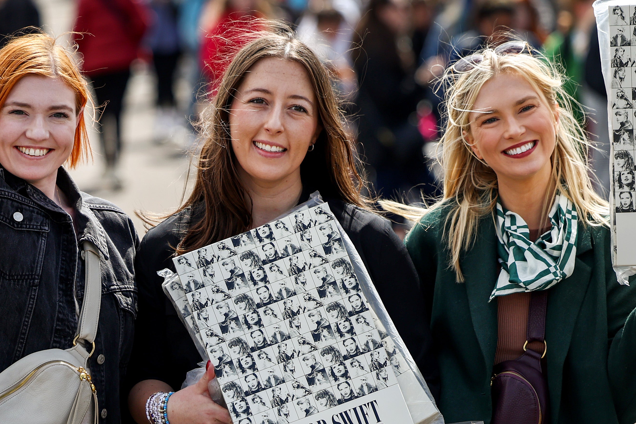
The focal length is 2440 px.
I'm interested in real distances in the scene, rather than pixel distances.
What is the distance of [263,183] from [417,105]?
9505mm

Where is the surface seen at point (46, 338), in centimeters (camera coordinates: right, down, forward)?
(-58, 27, 524)

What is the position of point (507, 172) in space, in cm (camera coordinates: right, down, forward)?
(44, -9, 570)

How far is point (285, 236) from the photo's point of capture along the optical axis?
5.29 meters

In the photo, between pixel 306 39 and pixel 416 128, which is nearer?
pixel 306 39

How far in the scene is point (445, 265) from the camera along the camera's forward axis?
573cm

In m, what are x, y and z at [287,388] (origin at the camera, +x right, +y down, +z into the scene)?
(-0.06, 0.37, 5.06)

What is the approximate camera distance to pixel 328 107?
5.74 m

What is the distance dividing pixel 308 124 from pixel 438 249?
47cm

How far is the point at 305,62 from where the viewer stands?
5681mm

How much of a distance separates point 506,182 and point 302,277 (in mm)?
795

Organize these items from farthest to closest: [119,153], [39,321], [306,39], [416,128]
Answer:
1. [119,153]
2. [416,128]
3. [306,39]
4. [39,321]

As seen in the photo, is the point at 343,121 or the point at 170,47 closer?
the point at 343,121

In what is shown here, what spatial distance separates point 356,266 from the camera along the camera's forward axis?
17.1 ft

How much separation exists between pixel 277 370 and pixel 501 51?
1.28 meters

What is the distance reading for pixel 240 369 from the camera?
16.8 ft

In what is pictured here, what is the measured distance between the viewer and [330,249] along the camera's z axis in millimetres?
5233

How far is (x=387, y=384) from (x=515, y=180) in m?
0.95

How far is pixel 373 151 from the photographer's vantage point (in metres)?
15.1

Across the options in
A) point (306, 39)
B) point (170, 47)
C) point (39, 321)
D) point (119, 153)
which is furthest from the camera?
point (170, 47)

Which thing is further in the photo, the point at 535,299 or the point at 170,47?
the point at 170,47

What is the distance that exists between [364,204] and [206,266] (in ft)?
2.25

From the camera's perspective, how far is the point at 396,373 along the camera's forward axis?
16.5ft
